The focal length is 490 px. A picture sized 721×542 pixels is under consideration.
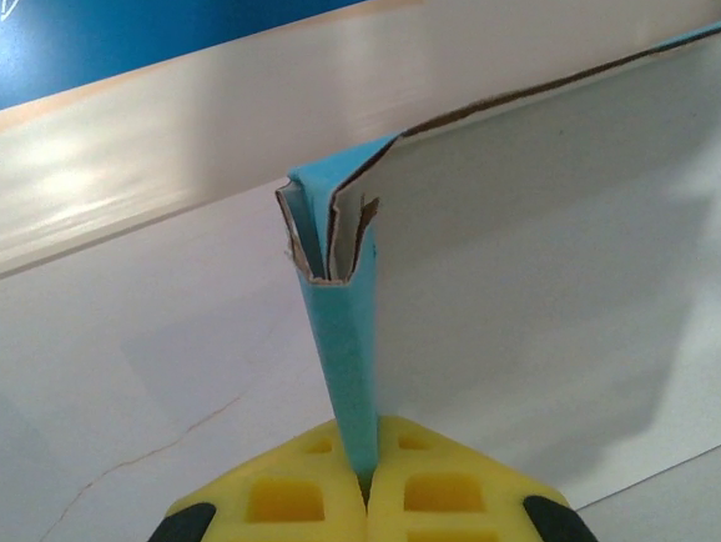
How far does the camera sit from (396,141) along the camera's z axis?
72mm

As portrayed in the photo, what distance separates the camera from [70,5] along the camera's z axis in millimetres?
388

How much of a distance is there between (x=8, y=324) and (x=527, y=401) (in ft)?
1.256

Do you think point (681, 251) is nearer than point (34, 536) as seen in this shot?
Yes

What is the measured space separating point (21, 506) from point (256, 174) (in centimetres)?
34.9

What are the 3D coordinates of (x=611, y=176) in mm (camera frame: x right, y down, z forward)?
(45, -17, 87)

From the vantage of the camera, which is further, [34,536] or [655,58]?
[34,536]

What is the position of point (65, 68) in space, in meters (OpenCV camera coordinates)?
(-0.247, -0.170, 0.405)

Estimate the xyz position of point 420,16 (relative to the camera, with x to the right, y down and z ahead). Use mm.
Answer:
(59, -248, 474)

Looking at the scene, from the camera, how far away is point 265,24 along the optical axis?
0.436 metres

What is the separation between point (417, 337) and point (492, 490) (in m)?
0.031

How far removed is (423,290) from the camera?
86mm

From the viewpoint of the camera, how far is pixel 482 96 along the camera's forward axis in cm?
53.1

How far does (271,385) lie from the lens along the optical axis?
233 millimetres

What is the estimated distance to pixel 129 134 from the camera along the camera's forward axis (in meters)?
0.441

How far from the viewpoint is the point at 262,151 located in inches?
19.08

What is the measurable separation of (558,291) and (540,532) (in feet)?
0.168

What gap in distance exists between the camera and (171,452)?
0.212 m

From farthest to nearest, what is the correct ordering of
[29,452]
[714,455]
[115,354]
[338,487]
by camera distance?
[115,354] > [29,452] > [714,455] > [338,487]

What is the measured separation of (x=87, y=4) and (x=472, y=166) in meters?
0.441

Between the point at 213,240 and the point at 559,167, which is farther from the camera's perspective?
the point at 213,240

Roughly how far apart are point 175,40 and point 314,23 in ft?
0.411

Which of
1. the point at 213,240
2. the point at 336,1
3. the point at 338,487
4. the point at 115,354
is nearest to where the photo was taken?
the point at 338,487
